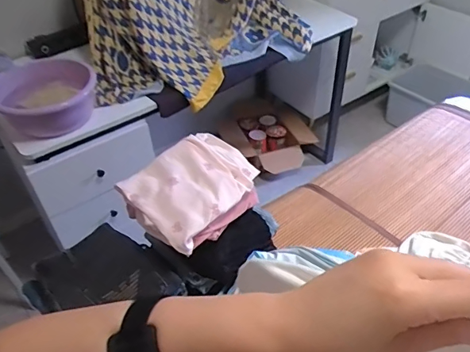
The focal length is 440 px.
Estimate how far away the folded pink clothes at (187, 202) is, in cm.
100.6
